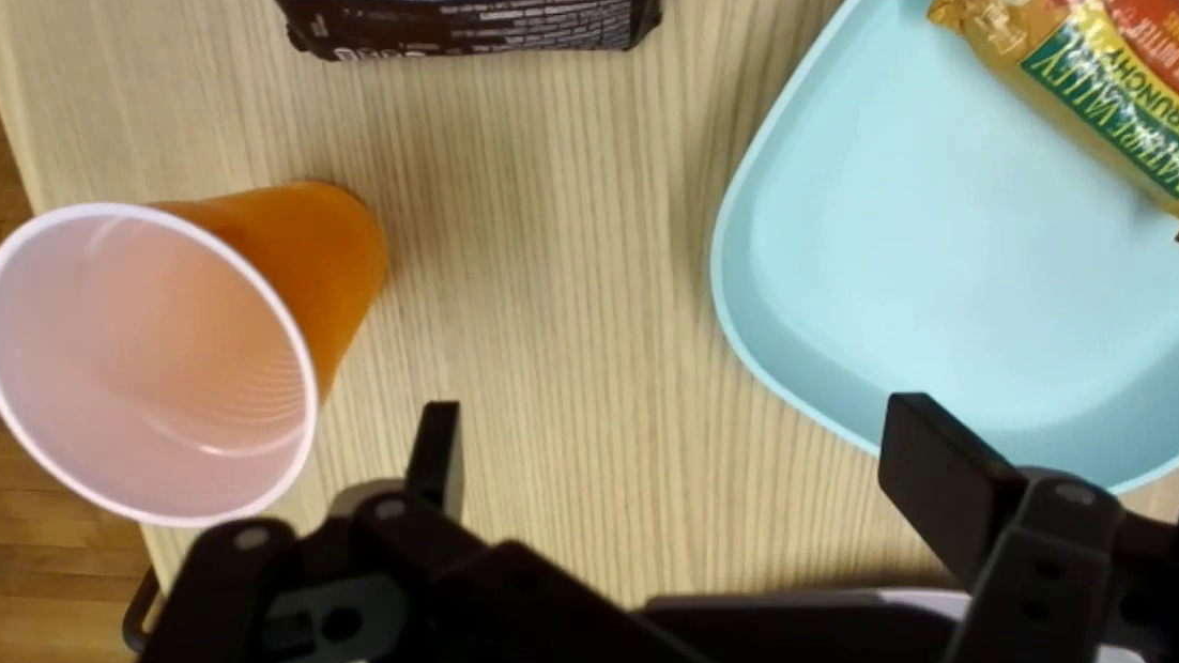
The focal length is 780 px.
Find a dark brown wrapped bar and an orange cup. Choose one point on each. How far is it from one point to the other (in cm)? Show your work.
Dark brown wrapped bar: pixel (475, 12), depth ≈ 23.9 cm
Orange cup: pixel (331, 262), depth ≈ 24.2 cm
Difference across the image ≈ 8.8 cm
Depth difference = 24.2 - 23.9 = 0.3 cm
Straight-line distance = sqrt(difference across the image^2 + depth difference^2) = sqrt(8.8^2 + 0.3^2) = 8.8 cm
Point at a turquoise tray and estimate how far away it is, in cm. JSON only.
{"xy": [905, 262], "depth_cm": 28.0}
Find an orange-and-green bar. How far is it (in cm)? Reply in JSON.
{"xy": [1118, 91], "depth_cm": 23.2}
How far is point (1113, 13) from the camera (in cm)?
22.6
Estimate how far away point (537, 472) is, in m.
0.333
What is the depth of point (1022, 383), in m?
0.290
